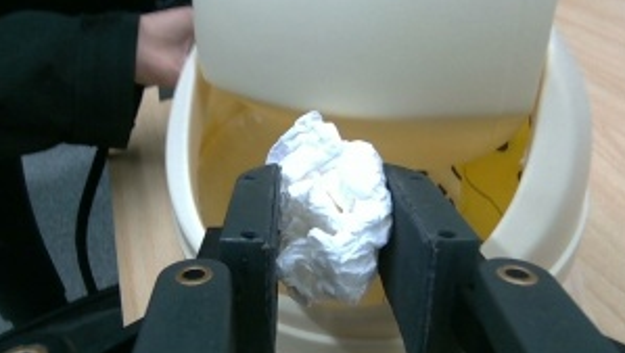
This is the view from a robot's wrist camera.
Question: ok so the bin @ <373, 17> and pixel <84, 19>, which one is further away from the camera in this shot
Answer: Pixel <84, 19> sits farther back.

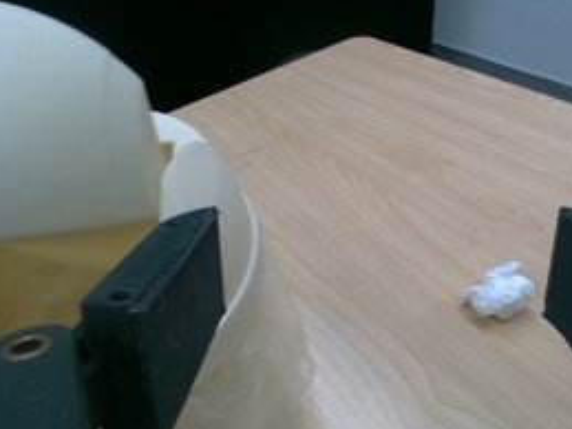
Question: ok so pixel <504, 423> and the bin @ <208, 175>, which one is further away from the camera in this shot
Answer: Pixel <504, 423> sits farther back.

